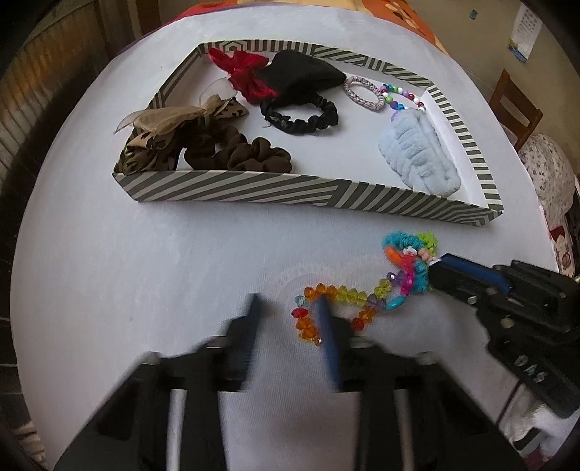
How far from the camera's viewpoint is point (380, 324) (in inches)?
5.18

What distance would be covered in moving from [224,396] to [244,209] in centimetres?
12.1

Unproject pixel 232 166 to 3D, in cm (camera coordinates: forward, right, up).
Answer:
(12.7, -3.5, 4.7)

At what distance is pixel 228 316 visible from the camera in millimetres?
123

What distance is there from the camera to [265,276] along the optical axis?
0.133 metres

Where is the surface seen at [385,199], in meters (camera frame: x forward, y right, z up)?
(0.136, 0.063, 0.029)

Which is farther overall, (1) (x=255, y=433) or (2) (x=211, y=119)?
(2) (x=211, y=119)

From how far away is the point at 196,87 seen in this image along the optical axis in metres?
0.186

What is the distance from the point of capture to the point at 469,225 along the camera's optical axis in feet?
0.561

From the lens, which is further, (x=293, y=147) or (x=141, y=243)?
(x=293, y=147)

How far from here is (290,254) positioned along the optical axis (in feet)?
0.458

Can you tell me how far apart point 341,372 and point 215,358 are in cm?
4.5

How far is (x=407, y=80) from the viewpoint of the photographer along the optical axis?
0.224 m

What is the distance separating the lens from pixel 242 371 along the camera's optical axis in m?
0.071

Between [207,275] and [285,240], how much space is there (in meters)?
0.054

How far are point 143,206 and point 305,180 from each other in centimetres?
11.9

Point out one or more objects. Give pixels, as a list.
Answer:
- wall calendar [523,32]
- wooden chair [514,105]

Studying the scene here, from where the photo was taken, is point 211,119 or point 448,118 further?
point 448,118
